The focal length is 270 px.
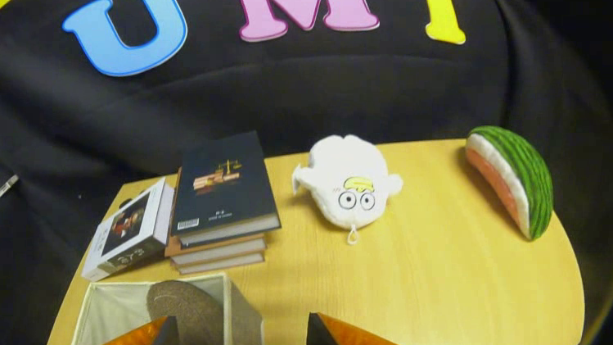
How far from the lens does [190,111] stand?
0.655 meters

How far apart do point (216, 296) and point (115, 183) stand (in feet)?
2.391

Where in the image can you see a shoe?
[195,336]

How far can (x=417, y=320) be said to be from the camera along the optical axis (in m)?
0.316

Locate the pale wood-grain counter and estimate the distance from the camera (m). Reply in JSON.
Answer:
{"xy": [448, 295], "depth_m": 0.340}

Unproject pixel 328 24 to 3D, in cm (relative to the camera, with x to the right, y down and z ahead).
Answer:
(8.1, -42.5, 57.8)

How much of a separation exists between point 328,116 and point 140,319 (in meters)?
0.690

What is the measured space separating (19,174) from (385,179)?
1.154 m

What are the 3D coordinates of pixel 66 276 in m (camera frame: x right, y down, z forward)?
(-0.862, 0.408, 0.614)

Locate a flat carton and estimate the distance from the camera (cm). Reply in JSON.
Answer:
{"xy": [129, 229], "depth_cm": 42.1}

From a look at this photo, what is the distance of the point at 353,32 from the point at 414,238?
563 millimetres

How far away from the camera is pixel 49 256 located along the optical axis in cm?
58.0

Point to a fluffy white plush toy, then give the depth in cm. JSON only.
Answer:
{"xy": [349, 188], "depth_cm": 43.9}

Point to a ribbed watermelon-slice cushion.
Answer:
(514, 176)

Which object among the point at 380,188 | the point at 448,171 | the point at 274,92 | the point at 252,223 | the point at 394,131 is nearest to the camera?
the point at 252,223

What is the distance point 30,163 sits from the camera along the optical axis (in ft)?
1.837

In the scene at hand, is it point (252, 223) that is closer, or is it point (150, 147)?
point (252, 223)

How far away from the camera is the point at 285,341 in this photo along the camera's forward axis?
0.310 metres

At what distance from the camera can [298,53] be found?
616 mm

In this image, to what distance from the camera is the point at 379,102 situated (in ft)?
2.384

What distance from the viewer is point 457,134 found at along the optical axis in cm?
82.6

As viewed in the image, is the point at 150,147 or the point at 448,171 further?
the point at 150,147
